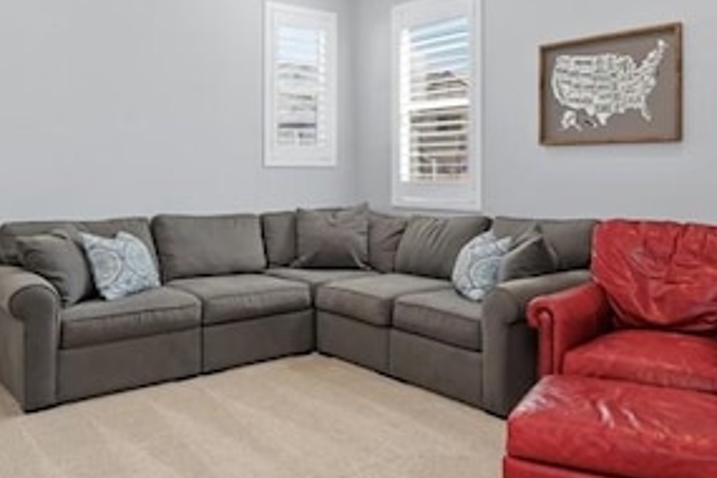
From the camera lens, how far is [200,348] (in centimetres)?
427

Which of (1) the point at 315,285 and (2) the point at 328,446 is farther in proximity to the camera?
(1) the point at 315,285

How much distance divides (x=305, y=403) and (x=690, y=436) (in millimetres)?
2185

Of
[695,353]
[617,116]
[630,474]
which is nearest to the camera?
[630,474]

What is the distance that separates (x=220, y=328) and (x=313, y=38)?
264cm

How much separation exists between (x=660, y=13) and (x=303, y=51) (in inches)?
119

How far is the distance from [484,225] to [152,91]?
2.49 meters

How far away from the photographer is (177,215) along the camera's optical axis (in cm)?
513

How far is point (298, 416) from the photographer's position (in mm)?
3557

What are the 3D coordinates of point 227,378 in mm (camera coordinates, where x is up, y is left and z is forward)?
(-785, 707, 4241)

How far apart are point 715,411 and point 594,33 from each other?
2.56 metres

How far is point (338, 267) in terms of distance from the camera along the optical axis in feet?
17.1

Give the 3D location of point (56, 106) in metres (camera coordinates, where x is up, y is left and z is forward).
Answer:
(0.86, 1.86, 4.74)

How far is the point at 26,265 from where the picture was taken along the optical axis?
13.6 feet

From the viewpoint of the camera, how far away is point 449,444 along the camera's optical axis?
3112 millimetres

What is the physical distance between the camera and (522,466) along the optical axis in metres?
2.21

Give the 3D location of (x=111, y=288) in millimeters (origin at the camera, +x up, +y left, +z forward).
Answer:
(-255, 1333, 4211)

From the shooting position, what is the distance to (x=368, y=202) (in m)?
5.96

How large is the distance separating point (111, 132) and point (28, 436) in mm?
2164

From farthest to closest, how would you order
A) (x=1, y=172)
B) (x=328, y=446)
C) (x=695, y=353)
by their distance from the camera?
(x=1, y=172), (x=328, y=446), (x=695, y=353)

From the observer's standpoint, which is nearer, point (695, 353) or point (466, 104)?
point (695, 353)

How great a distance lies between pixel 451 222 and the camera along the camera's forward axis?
4.62 metres

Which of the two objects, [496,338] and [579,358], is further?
[496,338]
